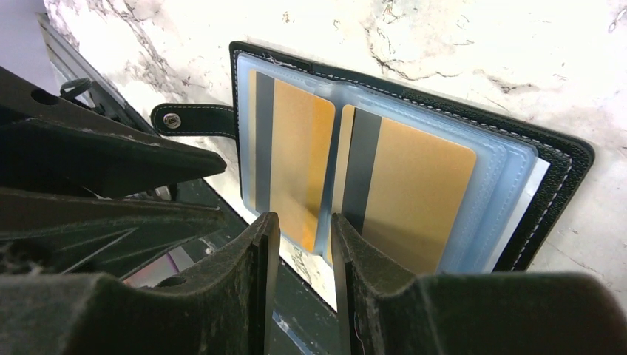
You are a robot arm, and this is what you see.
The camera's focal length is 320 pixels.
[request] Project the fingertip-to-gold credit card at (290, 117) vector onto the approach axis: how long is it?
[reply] 0.035 meters.
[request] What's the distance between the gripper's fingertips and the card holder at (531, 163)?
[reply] 0.092 meters.
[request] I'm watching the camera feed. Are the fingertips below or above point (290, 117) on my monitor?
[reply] Below.
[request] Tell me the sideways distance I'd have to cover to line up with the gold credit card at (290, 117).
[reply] Left 0.006 meters.
